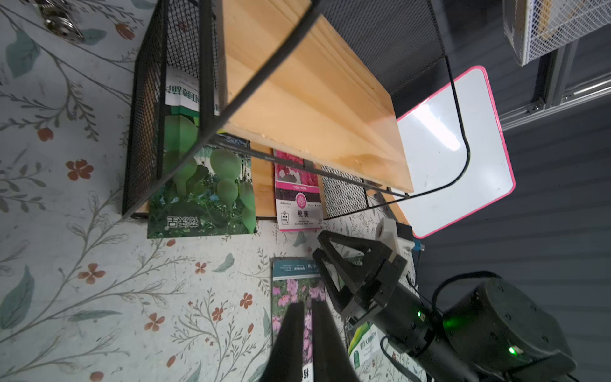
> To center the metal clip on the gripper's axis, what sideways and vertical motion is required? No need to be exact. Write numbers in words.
Left twenty-one centimetres and up thirteen centimetres
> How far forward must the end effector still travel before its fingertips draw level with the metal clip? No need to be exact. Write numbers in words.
Seventeen centimetres
